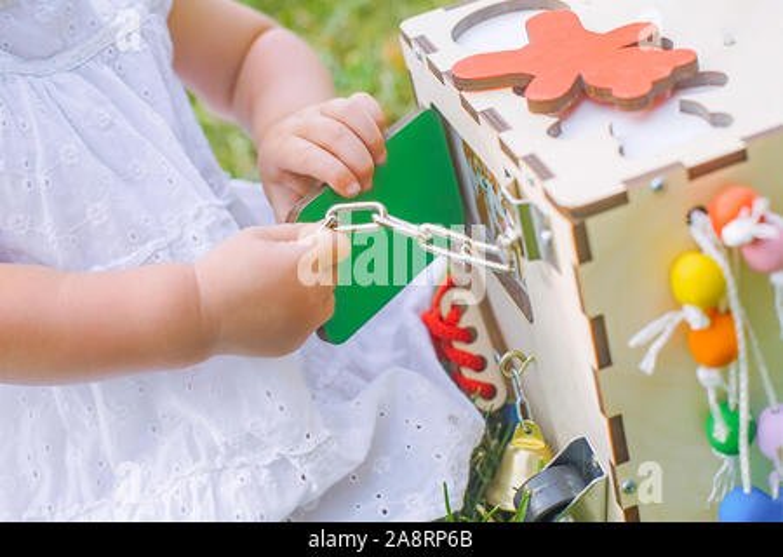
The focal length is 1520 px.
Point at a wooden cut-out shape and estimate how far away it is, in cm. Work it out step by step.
Pixel: (580, 65)
Edges: (455, 67), (696, 63)
Apparent size = sqrt((696 - 455)**2 + (67 - 63)**2) = 241 px
Real size ~ 10.8 cm
Depth = focal length * real size / apparent size = 1520 * 10.8 / 241 = 68.1 cm
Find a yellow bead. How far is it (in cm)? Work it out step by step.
Pixel: (698, 281)
Edges: (677, 258), (717, 303)
Apparent size = sqrt((717 - 677)**2 + (303 - 258)**2) = 60 px
Real size ~ 2.5 cm
Depth = focal length * real size / apparent size = 1520 * 2.5 / 60 = 63.3 cm
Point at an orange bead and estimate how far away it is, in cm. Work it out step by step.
Pixel: (714, 342)
Edges: (705, 366), (726, 314)
Apparent size = sqrt((726 - 705)**2 + (366 - 314)**2) = 56 px
Real size ~ 2.4 cm
Depth = focal length * real size / apparent size = 1520 * 2.4 / 56 = 65.1 cm
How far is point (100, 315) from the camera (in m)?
0.711
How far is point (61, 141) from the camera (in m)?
0.758
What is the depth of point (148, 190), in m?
0.781
